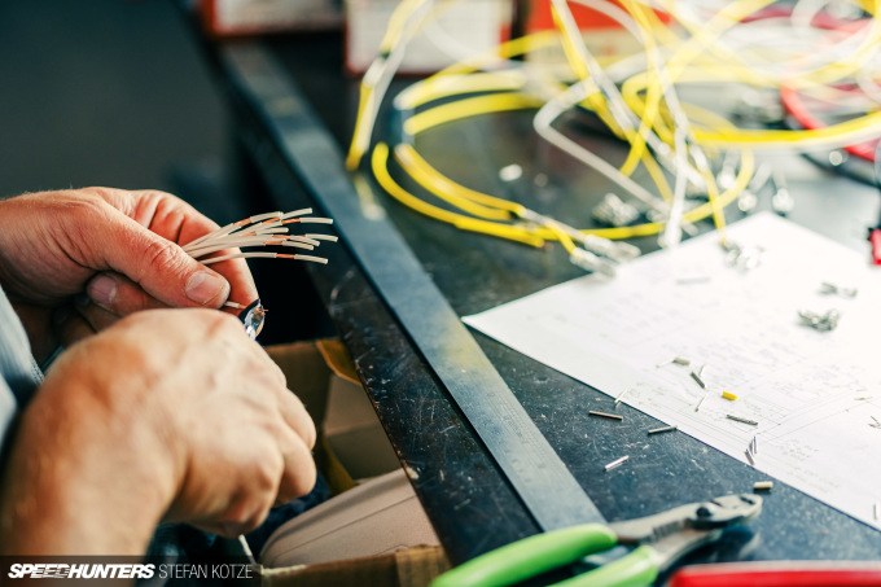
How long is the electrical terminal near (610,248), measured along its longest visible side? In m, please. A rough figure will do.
roughly 0.04 metres
